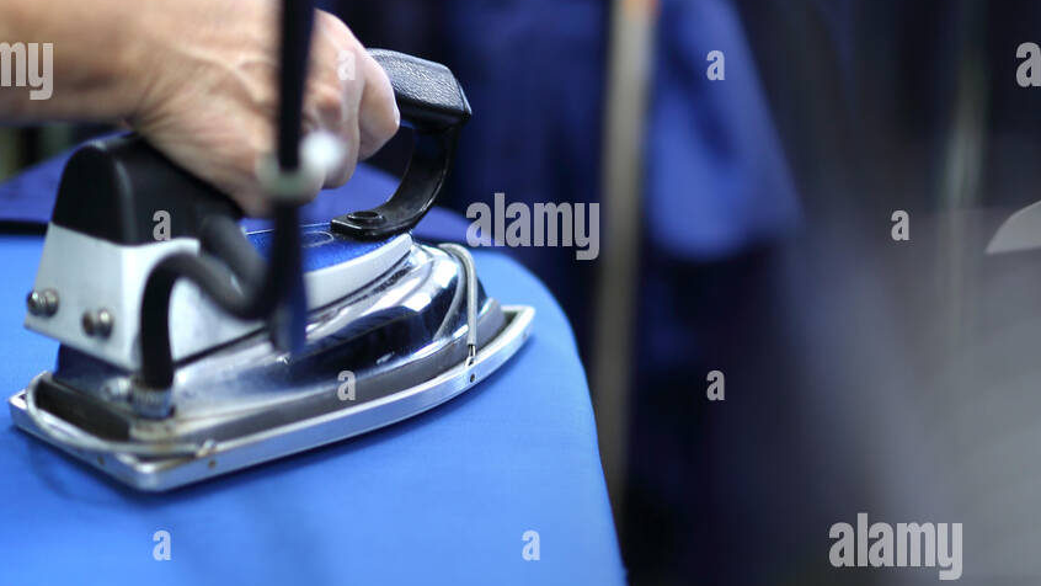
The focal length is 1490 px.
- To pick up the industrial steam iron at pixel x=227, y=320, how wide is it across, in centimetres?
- 13.5 centimetres
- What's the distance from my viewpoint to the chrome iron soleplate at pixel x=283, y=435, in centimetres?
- Depth: 58.5 centimetres.
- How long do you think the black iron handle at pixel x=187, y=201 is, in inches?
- Around 6.5 inches long.
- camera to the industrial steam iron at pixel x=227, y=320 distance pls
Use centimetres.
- Roughly 58.8 centimetres from the viewpoint.
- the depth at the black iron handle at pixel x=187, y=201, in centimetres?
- Roughly 57.1 centimetres from the viewpoint.
